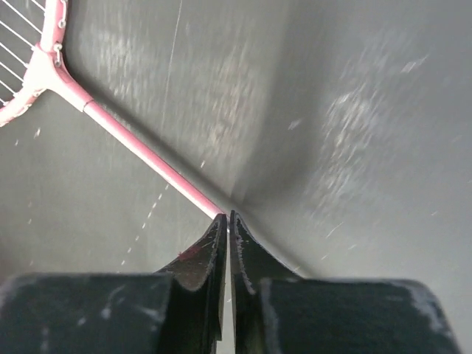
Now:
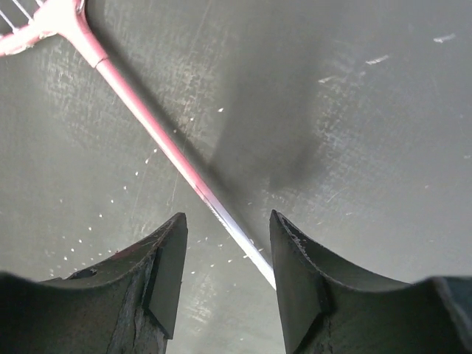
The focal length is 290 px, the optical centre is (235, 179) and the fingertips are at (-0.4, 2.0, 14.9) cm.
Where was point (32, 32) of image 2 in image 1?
[27, 93]
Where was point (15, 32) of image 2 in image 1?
[16, 96]
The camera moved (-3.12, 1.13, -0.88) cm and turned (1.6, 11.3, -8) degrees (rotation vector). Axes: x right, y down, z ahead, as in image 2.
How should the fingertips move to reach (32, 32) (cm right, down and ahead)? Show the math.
In image 1: (27, 93)
Lens distortion: small
With the camera's turn undone = (27, 93) rotated by (-1.6, -11.3, 8) degrees = (-55, 50)
Disparity in x = -55 - 32 = -87 px
Pixels from centre = -55 - 235 = -290 px
Depth = (focal length * move right - pixels from centre * move ahead) / disparity = (290 * (-3.12) - (-290) * (-0.88)) / (-87) = (-904.8 - 255.2) / (-87) = -1160 / (-87) = 13.3 cm
Right of the camera: about -9.5 cm
Down from the camera: about -6.8 cm
Offset = (right, down, depth) - fingertips = (-9.5, -6.8, 13.3) - (-0.4, 2.0, 14.9) = (-9.1, -8.8, -1.6) cm
Between the fingers? no
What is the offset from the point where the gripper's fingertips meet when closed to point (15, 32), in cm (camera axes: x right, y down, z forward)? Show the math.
In image 1: (16, 96)
Lens distortion: small
With the camera's turn undone = (16, 96) rotated by (-1.6, -11.3, 8) degrees = (-71, 50)
Disparity in x = -71 - 15 = -86 px
Pixels from centre = -71 - 235 = -306 px
Depth = (focal length * move right - pixels from centre * move ahead) / disparity = (290 * (-3.12) - (-306) * (-0.88)) / (-86) = (-904.8 - 269.28) / (-86) = -1174.08 / (-86) = 13.7 cm
Right of the camera: about -10.6 cm
Down from the camera: about -7.1 cm
Offset = (right, down, depth) - fingertips = (-10.6, -7.1, 13.7) - (-0.4, 2.0, 14.9) = (-10.2, -9.1, -1.2) cm
Between the fingers? no
